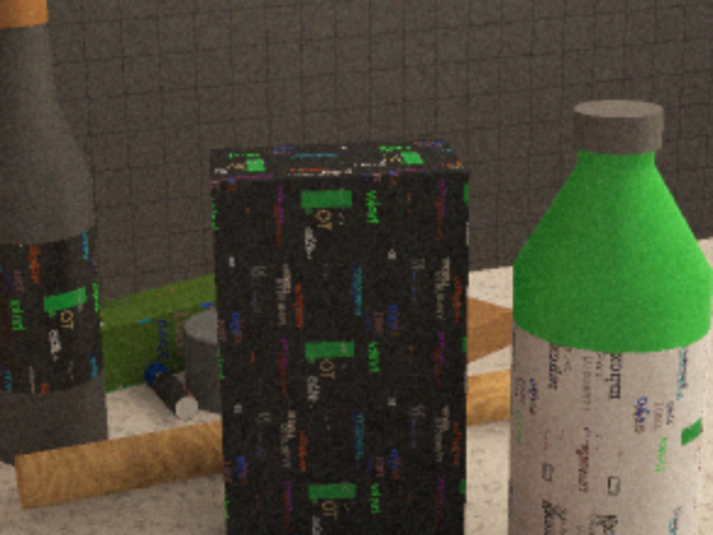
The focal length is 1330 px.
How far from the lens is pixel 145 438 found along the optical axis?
0.614 m

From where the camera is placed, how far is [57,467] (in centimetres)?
59.3

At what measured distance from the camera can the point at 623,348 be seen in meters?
0.474

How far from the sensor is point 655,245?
0.473 metres

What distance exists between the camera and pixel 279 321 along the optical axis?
530 mm

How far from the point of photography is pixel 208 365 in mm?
692

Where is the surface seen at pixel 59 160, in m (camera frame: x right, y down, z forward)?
(-0.138, -0.050, 0.604)

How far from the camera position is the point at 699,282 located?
0.480 m

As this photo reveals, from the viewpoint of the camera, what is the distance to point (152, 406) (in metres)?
0.709
